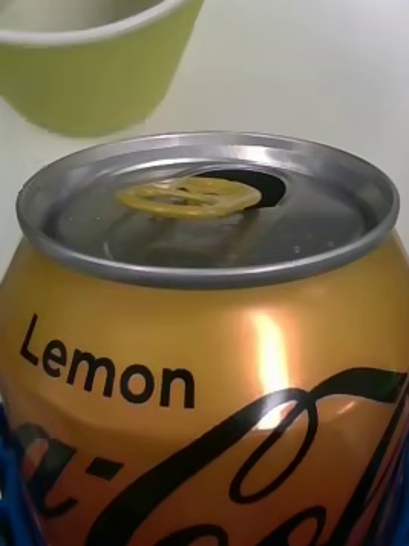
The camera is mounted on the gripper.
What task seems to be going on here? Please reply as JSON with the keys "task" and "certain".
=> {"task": "reaching for or picking up a drink can", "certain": false}
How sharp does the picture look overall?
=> Slightly soft and grainy
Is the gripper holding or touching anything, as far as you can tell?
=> Possibly the can, between blue edges
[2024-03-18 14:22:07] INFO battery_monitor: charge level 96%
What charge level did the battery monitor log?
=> The battery monitor logged a charge level of 96%.
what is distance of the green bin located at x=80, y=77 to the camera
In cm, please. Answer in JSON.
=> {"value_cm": 31}
